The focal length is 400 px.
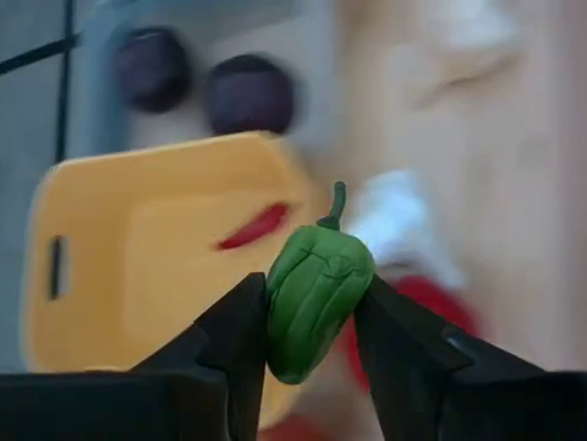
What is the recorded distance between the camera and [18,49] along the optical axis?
1.922 meters

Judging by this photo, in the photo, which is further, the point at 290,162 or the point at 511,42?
the point at 511,42

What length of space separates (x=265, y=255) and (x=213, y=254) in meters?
0.045

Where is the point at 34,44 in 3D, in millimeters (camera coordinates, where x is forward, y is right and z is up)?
(1864, -1266, 859)

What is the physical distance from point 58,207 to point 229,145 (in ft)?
0.507

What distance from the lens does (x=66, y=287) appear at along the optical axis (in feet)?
0.929

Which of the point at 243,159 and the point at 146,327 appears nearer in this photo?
the point at 243,159

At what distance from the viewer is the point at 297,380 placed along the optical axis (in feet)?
0.310

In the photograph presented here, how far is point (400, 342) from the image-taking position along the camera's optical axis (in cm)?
7.4

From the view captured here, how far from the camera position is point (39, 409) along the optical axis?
35 mm

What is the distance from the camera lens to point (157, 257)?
316 millimetres

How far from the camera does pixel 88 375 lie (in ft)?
0.119

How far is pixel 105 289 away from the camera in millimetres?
309

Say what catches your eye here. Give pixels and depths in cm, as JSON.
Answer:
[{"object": "small green pepper", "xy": [316, 294], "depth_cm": 9.1}]

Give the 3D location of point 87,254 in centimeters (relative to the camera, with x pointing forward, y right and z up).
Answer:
(29.7, -15.9, -2.6)

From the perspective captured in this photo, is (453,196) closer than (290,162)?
No

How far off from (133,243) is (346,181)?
0.606 feet

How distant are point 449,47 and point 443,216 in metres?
0.092
